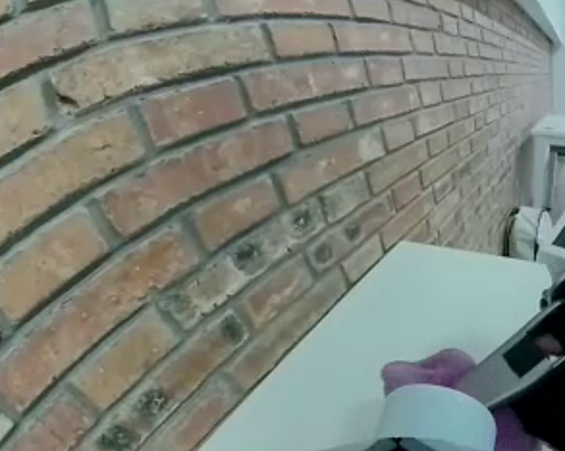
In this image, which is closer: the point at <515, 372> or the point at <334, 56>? The point at <515, 372>
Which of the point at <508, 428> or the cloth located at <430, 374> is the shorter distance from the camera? The point at <508, 428>
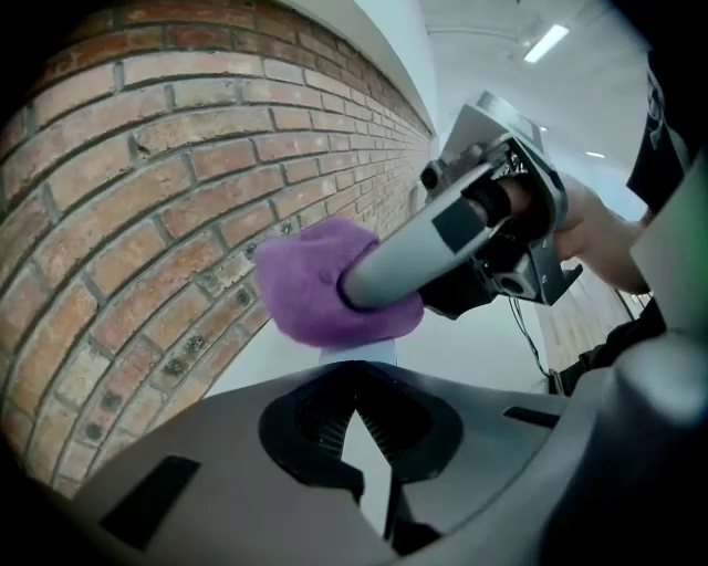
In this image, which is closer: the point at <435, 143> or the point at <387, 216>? The point at <387, 216>
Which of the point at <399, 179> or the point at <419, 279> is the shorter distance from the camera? The point at <419, 279>
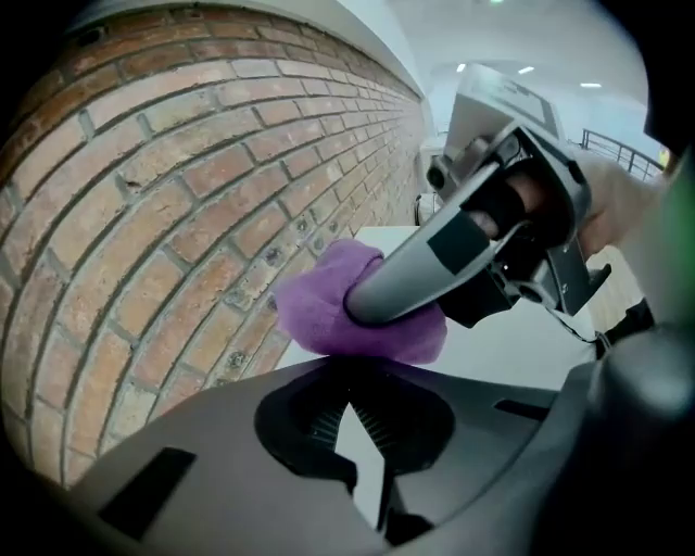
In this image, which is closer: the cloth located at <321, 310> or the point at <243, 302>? The cloth located at <321, 310>
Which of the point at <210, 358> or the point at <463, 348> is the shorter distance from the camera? The point at <210, 358>
